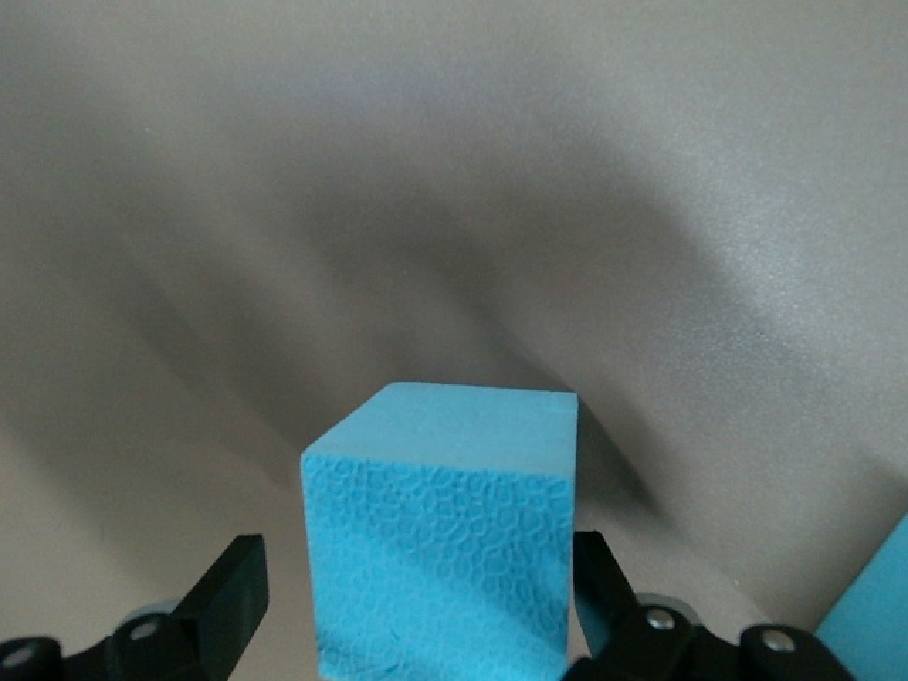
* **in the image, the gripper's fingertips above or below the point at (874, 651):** above
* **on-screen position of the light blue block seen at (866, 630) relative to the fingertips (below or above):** below
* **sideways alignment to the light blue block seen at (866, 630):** right by 12 cm
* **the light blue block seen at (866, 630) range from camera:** 14 cm
